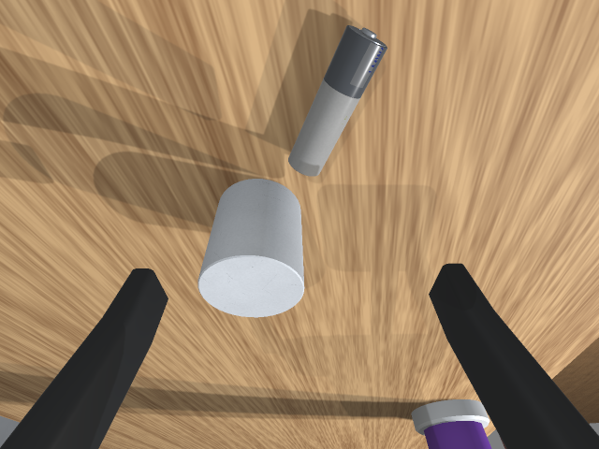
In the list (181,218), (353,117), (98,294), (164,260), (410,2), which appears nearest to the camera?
(410,2)

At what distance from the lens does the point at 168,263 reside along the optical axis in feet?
0.571

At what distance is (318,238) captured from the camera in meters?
0.163

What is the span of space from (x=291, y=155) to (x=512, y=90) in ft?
0.282

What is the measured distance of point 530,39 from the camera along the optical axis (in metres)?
0.100

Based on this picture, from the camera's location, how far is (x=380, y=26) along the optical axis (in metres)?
0.097

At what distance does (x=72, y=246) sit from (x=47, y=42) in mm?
105

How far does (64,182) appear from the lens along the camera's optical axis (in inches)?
5.29

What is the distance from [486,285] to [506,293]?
0.068 ft

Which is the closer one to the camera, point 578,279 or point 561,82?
point 561,82

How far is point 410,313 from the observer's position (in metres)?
0.221

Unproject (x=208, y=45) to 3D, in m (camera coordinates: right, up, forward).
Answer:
(-0.030, 0.059, 0.099)

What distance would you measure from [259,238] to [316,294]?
10.4 cm

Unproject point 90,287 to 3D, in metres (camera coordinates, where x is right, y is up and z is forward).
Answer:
(-0.132, -0.040, 0.188)

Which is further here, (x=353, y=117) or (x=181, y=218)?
(x=181, y=218)

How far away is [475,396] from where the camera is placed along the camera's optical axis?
35.4cm

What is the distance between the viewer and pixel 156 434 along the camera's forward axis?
17.18 inches
